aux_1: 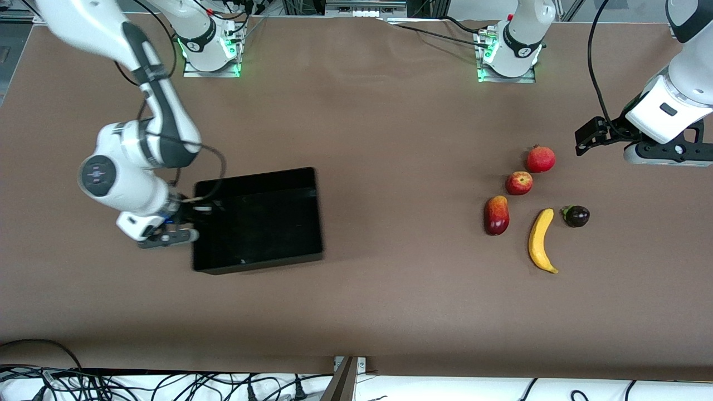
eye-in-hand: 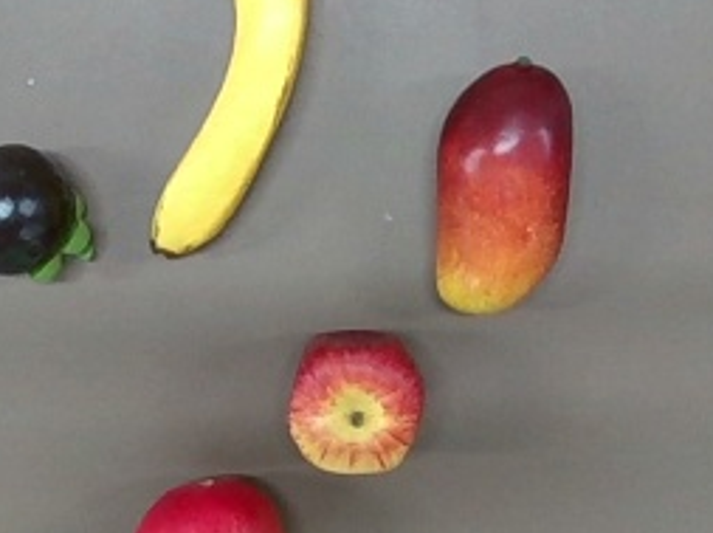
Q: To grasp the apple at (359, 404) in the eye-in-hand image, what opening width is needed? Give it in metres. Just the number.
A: 0.061
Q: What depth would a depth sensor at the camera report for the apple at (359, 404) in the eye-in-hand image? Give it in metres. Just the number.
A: 0.503
